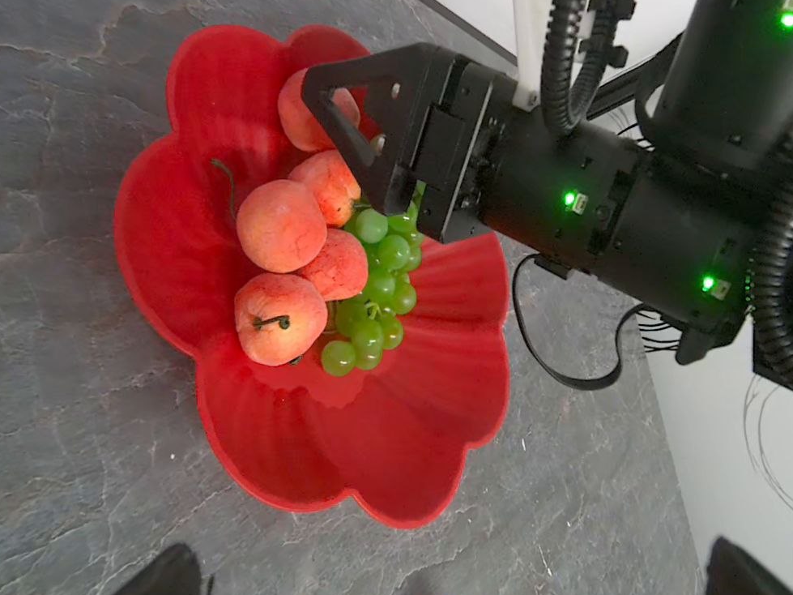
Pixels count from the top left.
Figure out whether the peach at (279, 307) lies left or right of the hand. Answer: left
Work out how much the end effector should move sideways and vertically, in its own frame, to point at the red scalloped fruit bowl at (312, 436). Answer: 6.9 cm left / 10.7 cm down
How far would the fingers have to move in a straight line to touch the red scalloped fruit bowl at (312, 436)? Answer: approximately 18.8 cm
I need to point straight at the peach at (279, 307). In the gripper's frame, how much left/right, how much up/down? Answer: 8.1 cm left / 4.7 cm down
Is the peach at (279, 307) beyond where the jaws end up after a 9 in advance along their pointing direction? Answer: no
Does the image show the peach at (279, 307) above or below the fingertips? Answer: above
